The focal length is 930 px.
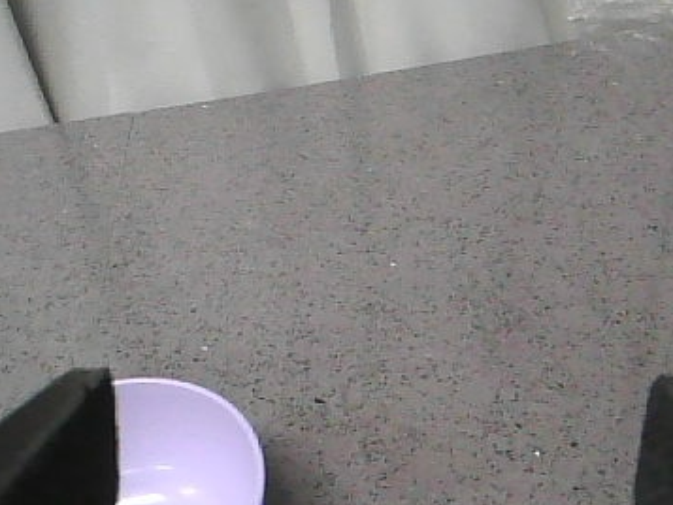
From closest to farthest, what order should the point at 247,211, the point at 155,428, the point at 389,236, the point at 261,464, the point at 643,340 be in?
the point at 261,464
the point at 155,428
the point at 643,340
the point at 389,236
the point at 247,211

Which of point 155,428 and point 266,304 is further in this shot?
point 266,304

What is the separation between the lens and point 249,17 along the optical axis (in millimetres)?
745

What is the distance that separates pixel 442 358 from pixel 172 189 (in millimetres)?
266

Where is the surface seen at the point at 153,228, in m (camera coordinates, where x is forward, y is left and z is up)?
(0.627, 0.121, 0.016)

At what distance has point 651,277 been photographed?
517 mm

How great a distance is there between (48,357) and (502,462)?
26.1cm

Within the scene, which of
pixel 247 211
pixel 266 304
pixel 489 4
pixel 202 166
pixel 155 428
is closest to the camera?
pixel 155 428

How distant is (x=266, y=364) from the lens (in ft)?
1.659

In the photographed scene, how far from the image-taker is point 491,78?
739 mm

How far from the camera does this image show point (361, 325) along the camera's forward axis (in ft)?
1.707

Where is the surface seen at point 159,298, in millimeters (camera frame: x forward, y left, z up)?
(564, 105, -27)

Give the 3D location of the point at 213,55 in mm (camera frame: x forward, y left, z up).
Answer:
(759, 99, 160)

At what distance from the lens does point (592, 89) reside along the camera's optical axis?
69.9cm

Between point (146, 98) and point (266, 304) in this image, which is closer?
point (266, 304)

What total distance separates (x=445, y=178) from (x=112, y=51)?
0.997 feet

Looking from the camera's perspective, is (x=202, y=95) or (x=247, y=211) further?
(x=202, y=95)

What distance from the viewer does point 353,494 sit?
0.427 m

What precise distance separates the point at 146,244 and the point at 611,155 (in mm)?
315

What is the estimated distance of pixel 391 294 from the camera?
53.8 cm

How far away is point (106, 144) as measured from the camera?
73.4 cm

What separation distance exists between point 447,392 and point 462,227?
143mm

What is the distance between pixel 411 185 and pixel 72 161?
26.7 cm
